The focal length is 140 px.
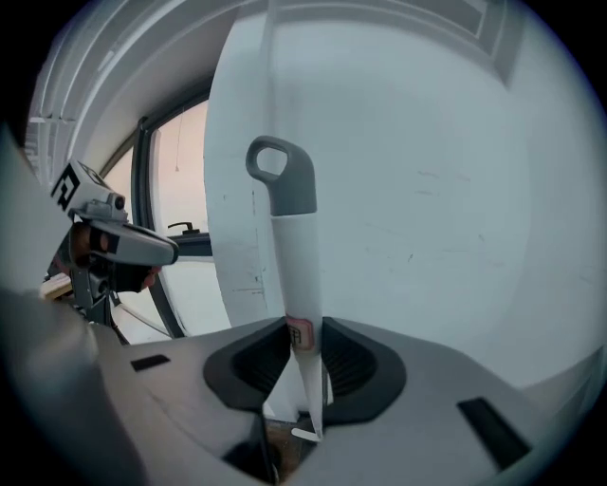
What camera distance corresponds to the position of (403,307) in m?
0.293

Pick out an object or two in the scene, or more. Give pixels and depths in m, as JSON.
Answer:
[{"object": "white wall", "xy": [427, 190], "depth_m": 0.231}]

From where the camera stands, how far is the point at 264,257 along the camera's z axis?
0.879ft

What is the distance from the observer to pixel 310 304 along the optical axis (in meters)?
0.083

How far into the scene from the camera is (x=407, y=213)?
248mm

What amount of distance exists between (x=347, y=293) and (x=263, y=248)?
0.667ft

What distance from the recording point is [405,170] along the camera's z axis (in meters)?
0.229

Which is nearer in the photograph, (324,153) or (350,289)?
(324,153)

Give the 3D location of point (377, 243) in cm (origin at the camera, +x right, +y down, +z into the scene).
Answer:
(14.3, -0.4, 27.0)

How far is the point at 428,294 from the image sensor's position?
0.279 meters

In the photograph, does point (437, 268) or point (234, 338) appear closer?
point (234, 338)

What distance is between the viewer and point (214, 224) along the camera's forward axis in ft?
0.811

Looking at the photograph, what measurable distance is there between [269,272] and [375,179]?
27.6cm

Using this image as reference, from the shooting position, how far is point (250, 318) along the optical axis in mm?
292

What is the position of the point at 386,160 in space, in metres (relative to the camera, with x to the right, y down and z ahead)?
(0.155, -0.162, 0.230)

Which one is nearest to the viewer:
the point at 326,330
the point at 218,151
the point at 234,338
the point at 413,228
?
the point at 234,338

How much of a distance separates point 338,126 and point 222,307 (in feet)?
2.972

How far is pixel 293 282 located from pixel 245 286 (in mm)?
235
